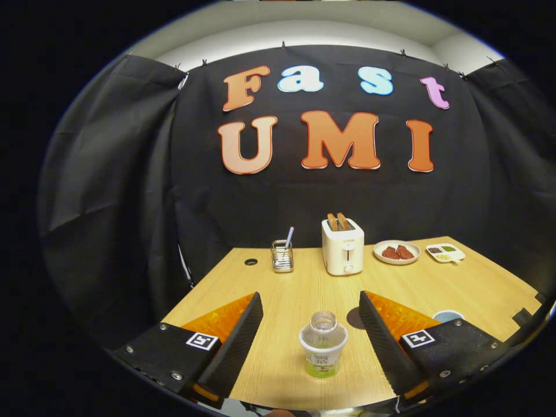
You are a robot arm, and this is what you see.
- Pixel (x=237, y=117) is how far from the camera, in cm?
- 84.2 cm.
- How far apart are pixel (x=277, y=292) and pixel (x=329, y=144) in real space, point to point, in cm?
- 71.8 cm.
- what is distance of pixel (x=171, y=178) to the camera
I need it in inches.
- 36.2 in.
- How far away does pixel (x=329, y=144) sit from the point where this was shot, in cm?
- 79.3 cm.
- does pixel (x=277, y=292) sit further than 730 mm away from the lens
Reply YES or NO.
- NO.
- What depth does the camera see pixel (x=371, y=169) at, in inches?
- 30.7 in.
